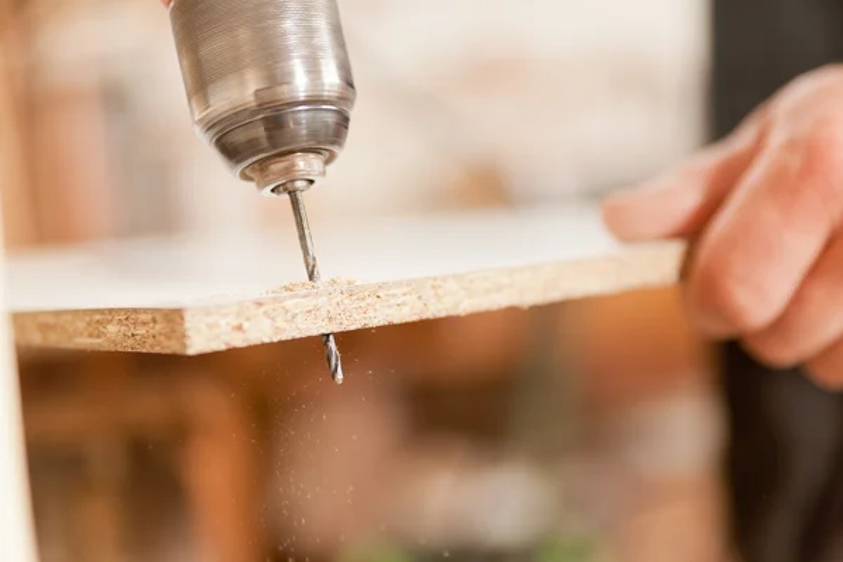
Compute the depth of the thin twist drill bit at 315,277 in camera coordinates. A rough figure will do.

0.42 m

